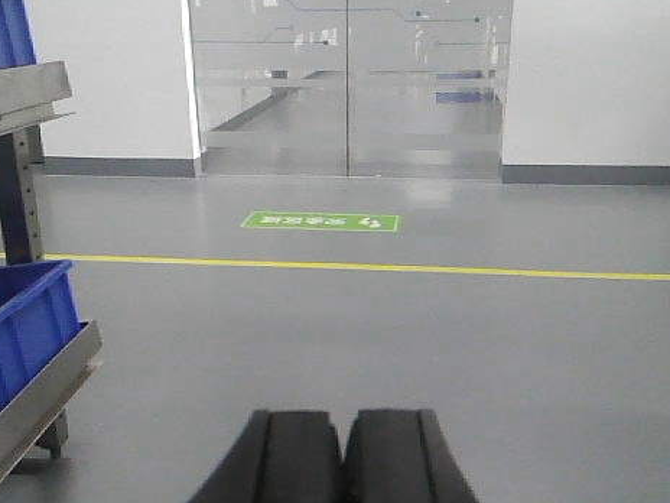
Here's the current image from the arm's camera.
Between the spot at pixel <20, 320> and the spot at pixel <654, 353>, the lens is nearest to the spot at pixel <20, 320>.
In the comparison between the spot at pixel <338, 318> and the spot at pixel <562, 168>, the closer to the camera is the spot at pixel <338, 318>.
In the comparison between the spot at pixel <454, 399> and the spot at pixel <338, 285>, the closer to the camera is the spot at pixel <454, 399>.
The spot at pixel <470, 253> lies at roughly 10 feet from the camera.
